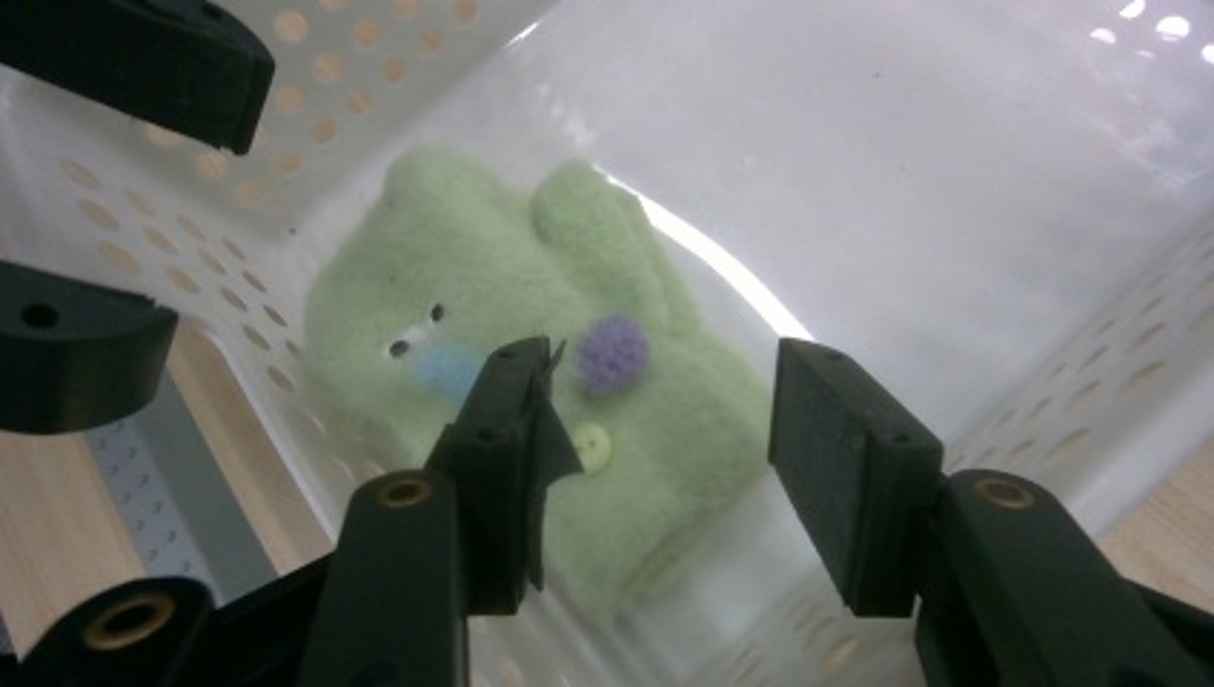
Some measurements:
Is the purple pom-pom less wide than 4 cm? Return a boolean. True
For the basket at column 917, row 170, the stationary target, which direction must the face mitten be moved horizontally in the image? Right
Moving the purple pom-pom toward the basket at column 917, row 170: is that a move to the left or to the right in this view? Right
which way does the purple pom-pom move in the image to get to the basket at column 917, row 170, up or down? Up
